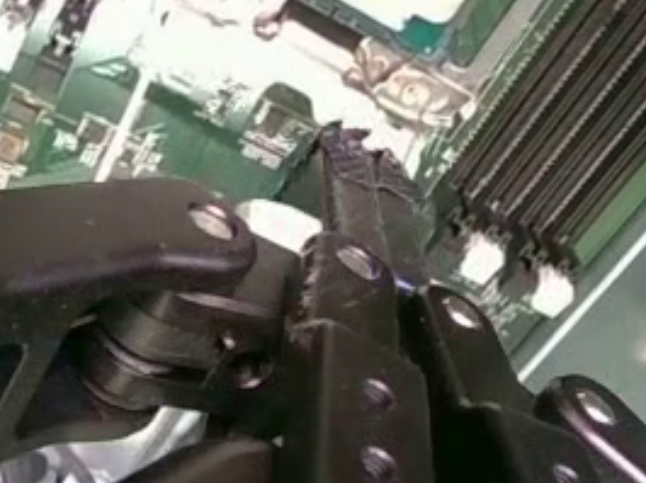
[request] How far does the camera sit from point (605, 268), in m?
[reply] About 0.240 meters from the camera.
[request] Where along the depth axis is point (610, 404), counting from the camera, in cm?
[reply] It's 12.5 centimeters away.
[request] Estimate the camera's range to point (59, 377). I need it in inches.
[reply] Roughly 4.2 inches.
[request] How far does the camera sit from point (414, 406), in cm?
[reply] It's 9.5 centimeters away.
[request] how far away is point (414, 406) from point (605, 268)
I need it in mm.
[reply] My estimate is 157 millimeters.
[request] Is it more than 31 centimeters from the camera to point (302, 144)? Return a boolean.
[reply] false
